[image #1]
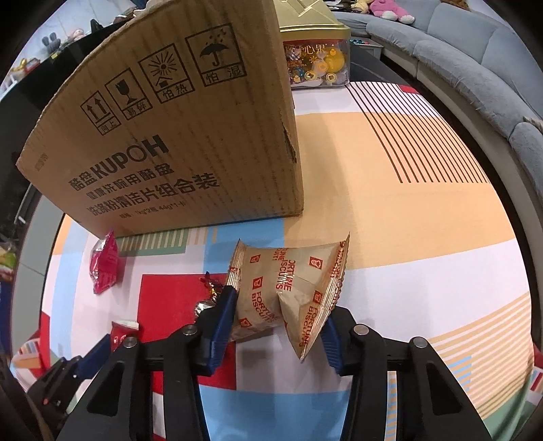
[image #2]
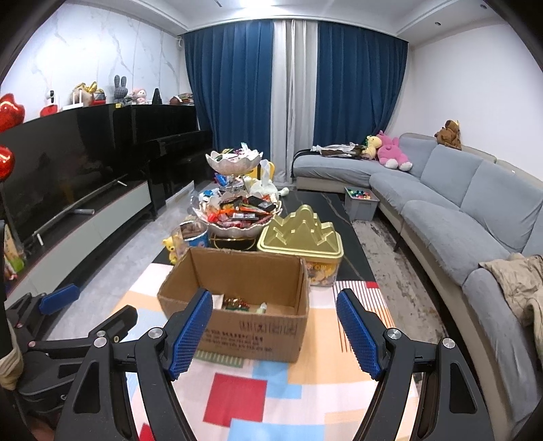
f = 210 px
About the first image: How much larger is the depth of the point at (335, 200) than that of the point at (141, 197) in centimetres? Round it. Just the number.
4

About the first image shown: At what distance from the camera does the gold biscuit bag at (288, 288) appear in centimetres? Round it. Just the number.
10

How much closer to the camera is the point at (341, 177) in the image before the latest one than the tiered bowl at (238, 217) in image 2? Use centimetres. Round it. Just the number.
43

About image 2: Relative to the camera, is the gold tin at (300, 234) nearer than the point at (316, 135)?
yes

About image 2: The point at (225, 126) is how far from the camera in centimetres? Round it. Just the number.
240

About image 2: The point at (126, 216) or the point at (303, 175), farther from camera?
point at (303, 175)

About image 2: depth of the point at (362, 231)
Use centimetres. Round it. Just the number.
157

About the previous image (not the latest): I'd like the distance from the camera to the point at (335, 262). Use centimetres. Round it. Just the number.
10

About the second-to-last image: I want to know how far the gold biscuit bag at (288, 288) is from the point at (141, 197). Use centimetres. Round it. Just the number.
12

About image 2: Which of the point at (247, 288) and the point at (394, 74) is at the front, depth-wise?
point at (247, 288)

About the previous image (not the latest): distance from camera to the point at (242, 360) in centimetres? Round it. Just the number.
12

